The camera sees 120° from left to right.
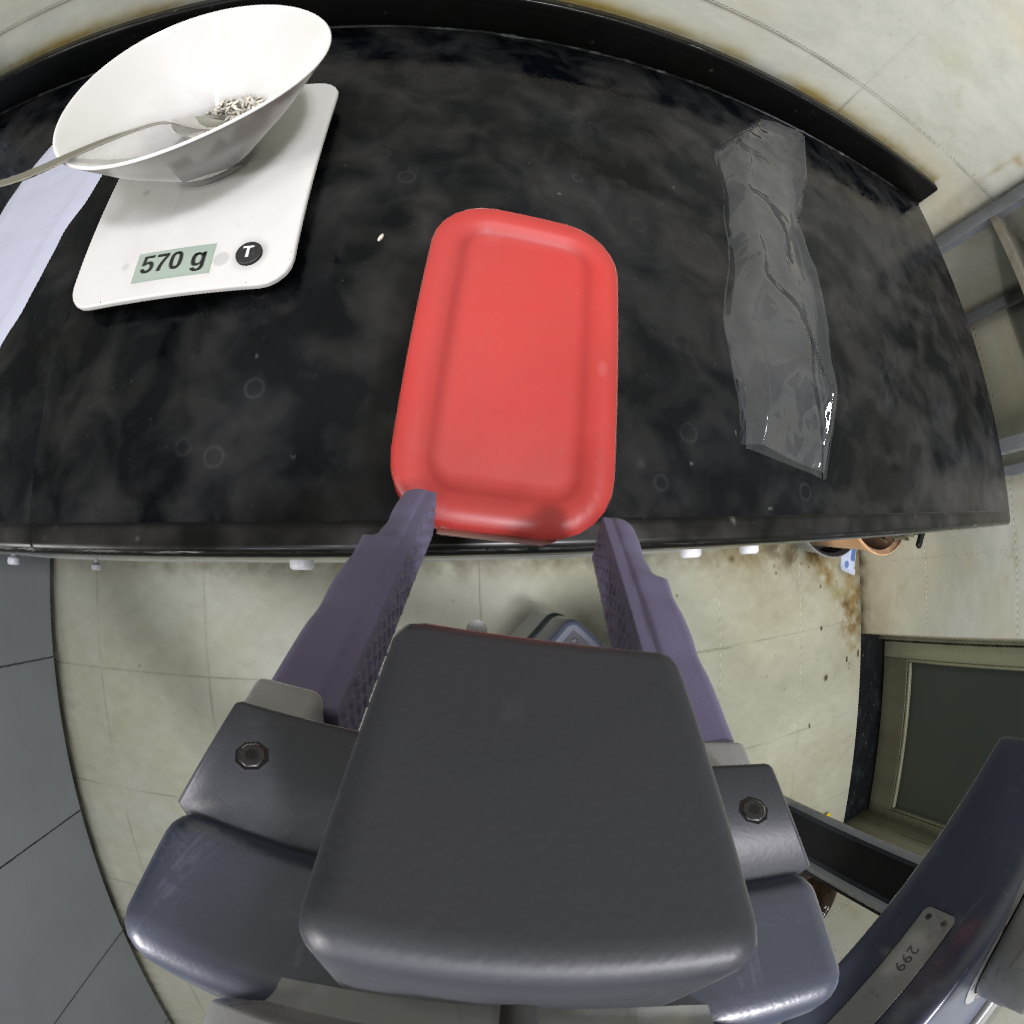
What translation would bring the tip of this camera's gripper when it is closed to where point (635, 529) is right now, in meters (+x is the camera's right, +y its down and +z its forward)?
(0.072, 0.006, 0.116)

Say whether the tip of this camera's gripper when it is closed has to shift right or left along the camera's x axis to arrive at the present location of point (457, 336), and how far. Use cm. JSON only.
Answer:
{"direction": "left", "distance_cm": 2.6}

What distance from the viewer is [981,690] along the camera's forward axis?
2.814ft

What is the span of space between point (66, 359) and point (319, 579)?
0.763 meters

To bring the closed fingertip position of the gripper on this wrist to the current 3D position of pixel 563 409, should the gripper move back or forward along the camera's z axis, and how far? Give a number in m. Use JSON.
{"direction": "forward", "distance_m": 0.046}

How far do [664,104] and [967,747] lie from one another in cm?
169.9

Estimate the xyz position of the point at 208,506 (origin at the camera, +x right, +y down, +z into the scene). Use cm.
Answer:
(-16.9, -0.3, 23.5)

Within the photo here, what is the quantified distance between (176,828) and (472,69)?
52.9cm

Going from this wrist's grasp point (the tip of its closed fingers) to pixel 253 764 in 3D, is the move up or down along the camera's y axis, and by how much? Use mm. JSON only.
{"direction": "down", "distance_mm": 27}

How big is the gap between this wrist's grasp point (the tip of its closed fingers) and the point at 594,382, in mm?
88

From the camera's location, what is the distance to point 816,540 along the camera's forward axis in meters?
0.329

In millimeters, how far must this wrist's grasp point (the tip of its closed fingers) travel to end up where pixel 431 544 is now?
101

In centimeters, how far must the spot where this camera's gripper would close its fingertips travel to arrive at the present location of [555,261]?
14.7

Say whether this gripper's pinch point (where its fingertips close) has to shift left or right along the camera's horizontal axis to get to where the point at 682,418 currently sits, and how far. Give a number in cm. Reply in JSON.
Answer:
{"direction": "right", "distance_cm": 11.1}

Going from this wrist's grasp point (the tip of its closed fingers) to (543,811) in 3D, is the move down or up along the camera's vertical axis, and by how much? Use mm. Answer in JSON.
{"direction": "down", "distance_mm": 17}

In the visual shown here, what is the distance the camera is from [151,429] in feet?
0.760

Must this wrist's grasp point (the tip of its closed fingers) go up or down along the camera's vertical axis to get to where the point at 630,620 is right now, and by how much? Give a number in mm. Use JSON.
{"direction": "down", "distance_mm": 22}

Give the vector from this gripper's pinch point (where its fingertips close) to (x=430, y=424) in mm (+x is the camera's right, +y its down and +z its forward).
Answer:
(-36, -41, 31)

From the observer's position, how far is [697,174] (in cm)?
35.2

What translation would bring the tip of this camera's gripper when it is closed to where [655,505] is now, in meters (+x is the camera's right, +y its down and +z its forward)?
(0.087, -0.009, 0.124)
